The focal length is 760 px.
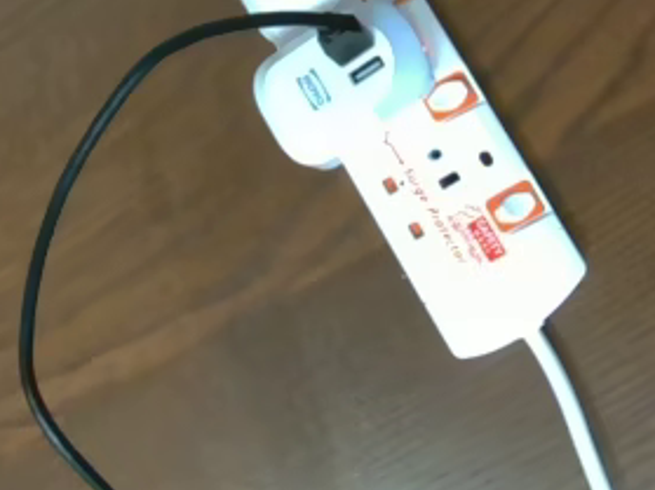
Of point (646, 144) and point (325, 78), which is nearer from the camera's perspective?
point (325, 78)

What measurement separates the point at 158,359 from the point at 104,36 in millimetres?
168

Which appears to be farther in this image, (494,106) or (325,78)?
(494,106)

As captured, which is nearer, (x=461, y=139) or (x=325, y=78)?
(x=325, y=78)

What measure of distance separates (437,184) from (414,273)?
0.039 m

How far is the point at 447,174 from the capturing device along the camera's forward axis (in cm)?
32.4

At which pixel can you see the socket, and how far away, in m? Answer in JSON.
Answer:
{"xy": [433, 151], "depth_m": 0.325}

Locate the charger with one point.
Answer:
(26, 327)

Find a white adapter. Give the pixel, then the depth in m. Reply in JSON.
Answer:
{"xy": [315, 92], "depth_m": 0.305}

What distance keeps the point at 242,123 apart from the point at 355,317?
109mm

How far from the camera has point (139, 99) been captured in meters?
0.385

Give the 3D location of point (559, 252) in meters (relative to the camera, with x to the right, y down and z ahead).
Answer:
(0.094, 0.003, 0.317)

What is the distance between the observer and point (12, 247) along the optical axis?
15.75 inches

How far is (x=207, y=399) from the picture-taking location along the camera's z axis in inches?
14.73

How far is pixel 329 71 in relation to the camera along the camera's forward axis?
0.995 ft

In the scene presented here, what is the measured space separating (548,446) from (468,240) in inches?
3.97

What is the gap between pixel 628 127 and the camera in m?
0.335

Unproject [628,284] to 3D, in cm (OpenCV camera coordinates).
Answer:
(12.8, 1.7, 33.4)

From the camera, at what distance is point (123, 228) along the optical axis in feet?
1.265

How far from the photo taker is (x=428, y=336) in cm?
35.1
